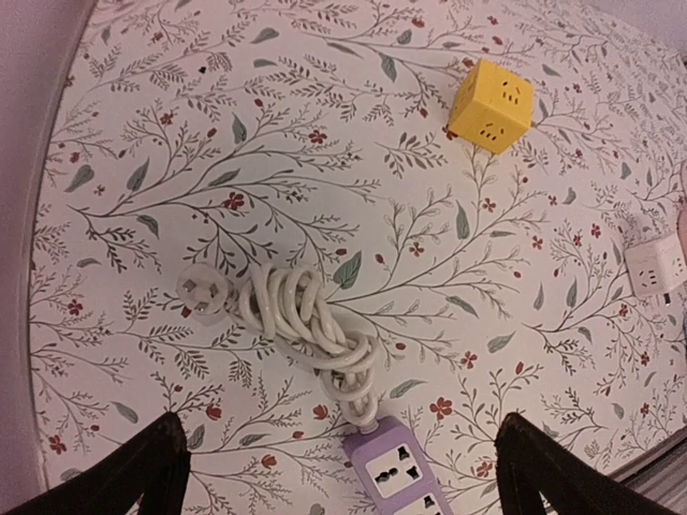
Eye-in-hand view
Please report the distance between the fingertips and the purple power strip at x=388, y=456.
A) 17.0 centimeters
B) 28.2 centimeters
A)
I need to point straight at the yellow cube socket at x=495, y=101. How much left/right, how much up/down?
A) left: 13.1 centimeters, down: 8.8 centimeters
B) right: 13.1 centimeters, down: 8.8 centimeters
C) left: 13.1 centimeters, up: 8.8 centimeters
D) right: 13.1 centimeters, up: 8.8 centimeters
D)
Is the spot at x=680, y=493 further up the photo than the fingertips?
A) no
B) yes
A)
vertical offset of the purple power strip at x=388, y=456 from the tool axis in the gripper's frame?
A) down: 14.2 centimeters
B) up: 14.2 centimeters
A)
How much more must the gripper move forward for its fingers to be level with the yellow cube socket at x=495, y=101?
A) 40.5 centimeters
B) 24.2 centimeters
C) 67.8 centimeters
B)
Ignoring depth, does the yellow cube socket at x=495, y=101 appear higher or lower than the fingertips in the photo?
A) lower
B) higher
B)
